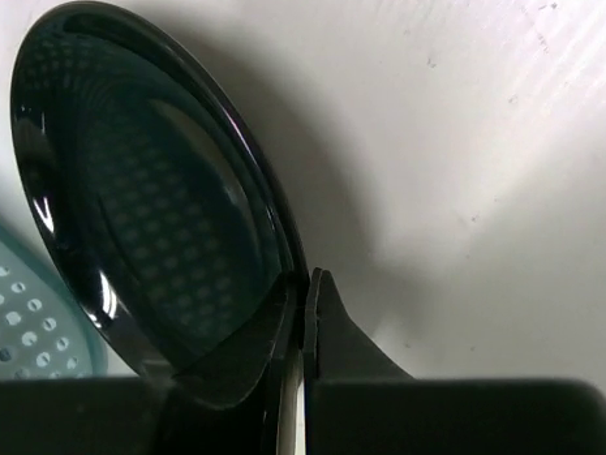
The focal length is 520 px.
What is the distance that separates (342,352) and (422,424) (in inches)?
2.21

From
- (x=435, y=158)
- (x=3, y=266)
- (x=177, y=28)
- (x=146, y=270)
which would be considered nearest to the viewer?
(x=435, y=158)

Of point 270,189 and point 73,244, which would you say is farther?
point 73,244

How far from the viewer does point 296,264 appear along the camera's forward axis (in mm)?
140

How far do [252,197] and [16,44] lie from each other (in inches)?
4.59

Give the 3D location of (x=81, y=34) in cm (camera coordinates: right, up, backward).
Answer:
(-6.7, 5.9, -15.8)

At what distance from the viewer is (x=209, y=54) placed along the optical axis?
15.4cm

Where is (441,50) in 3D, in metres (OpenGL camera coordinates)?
(0.033, 0.042, -0.121)

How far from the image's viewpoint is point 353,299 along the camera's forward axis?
17.0 cm

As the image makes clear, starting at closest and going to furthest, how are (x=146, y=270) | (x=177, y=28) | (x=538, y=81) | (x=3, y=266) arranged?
(x=538, y=81), (x=177, y=28), (x=146, y=270), (x=3, y=266)

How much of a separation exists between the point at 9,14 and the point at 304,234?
138mm

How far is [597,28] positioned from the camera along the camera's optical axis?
103 mm

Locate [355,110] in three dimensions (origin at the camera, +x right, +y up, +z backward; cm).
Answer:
(1.4, 3.2, -13.9)

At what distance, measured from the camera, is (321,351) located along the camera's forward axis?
0.09 meters

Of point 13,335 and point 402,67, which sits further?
point 13,335

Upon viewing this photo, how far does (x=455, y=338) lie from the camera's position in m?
0.16

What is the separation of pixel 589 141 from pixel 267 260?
0.327ft

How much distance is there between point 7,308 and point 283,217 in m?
0.16

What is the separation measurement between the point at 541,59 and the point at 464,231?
4.9 centimetres

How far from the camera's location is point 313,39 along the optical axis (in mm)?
136

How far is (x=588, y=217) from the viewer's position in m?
0.12

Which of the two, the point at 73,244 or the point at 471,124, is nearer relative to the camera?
the point at 471,124

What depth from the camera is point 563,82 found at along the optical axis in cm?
11.0
